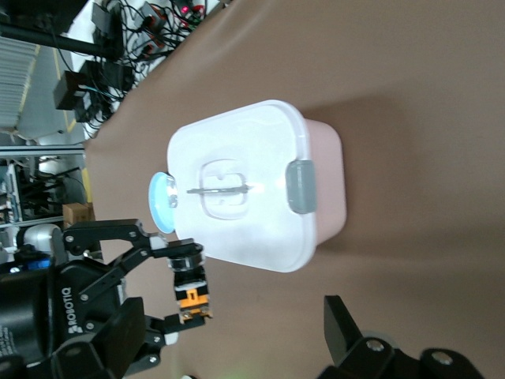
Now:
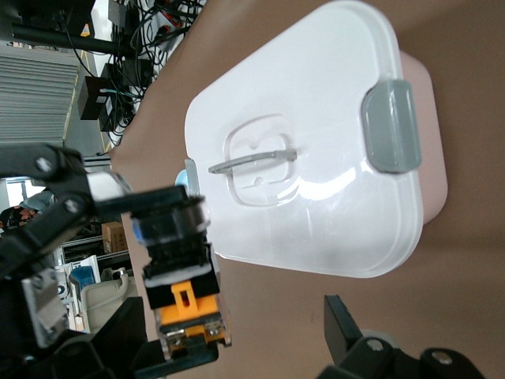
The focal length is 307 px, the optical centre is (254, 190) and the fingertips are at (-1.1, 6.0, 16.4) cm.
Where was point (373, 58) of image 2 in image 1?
[293, 144]
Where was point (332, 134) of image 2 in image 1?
[269, 183]
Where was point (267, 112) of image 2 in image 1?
[230, 157]
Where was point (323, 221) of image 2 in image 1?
[261, 235]
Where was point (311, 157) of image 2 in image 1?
[256, 194]
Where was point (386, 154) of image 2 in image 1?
[296, 202]
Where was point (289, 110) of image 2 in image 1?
[244, 160]
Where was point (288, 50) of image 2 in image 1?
[245, 122]
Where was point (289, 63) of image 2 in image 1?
[246, 130]
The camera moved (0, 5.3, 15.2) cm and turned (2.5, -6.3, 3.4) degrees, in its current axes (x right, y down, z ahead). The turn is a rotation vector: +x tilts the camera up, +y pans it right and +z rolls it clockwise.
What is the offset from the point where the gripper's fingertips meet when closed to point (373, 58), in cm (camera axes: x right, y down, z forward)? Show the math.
Same point in image 1: (293, 144)
Lens distortion: small
Corrected for the turn = (293, 144) rotated by (-2.5, 6.3, -3.4) degrees = (325, 154)
Disparity in y = 154 - 58 = 96 px
Pixels from centre = 154 - 190 = -36 px
Depth = (focal length * move down - pixels from centre * move ahead) / disparity = (307 * 5.3 - (-36) * 15.2) / 96 = (1627.1 - (-547.2)) / 96 = 2174.3 / 96 = 22.6 cm
Right of the camera ≈ 8.9 cm
Down from the camera ≈ -9.9 cm
From the fingertips = (right, down, depth) - fingertips = (8.9, -9.9, 22.6) - (-1.1, 6.0, 16.4) = (10.0, -15.9, 6.2) cm
Between the fingers? no
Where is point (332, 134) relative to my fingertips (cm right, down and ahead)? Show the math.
Same point in image 1: (269, 183)
Lens distortion: small
Corrected for the turn = (269, 183) rotated by (-2.5, 6.3, -3.4) degrees = (303, 195)
Disparity in y = 195 - 134 = 61 px
Pixels from centre = 195 - 190 = 5 px
Depth = (focal length * move down - pixels from centre * move ahead) / disparity = (307 * 5.3 - 5 * 15.2) / 61 = (1627.1 - 76) / 61 = 1551.1 / 61 = 25.4 cm
Right of the camera = (x - centre x) * depth / focal length = (332 - 254) * 25.4 / 307 = 6.5 cm
Down from the camera = (y - centre y) * depth / focal length = (134 - 190) * 25.4 / 307 = -4.6 cm
From the fingertips = (right, down, depth) - fingertips = (6.5, -4.6, 25.4) - (-1.1, 6.0, 16.4) = (7.6, -10.6, 9.0) cm
Between the fingers? no
